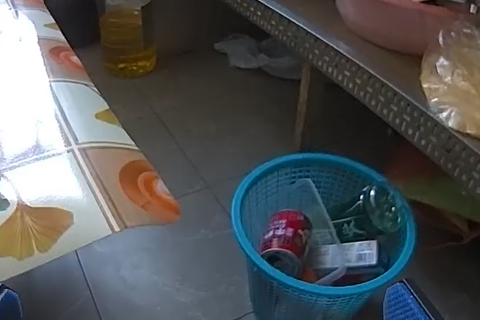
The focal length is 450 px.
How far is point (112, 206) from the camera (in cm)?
24.6
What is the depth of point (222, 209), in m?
0.883
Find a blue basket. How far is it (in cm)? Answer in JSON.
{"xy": [292, 310], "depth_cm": 56.4}
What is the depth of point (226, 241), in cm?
82.3
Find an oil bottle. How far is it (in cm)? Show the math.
Position in the image: (125, 8)
Edge pixels: (99, 18), (152, 13)
Size in the image = sqrt((152 - 99)^2 + (18 - 13)^2) = 53 px
Real size ≈ 14.7 cm
Distance from the camera = focal length * real size / size in the image = 450 * 14.7 / 53 = 124.8 cm
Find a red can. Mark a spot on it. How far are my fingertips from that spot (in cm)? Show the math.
Where the fingertips would meet: at (209, 291), depth ≈ 12.9 cm
Red can: at (288, 230), depth ≈ 60.2 cm
Forward = object depth - fingertip depth = 60.2 - 12.9 = 47.3 cm
Right of the fingertips ≈ 11.0 cm
Down from the fingertips ≈ 5.0 cm
Distance = sqrt(forward^2 + right^2 + down^2) = sqrt(47.3^2 + 11.0^2 + 5.0^2) = 48.8 cm
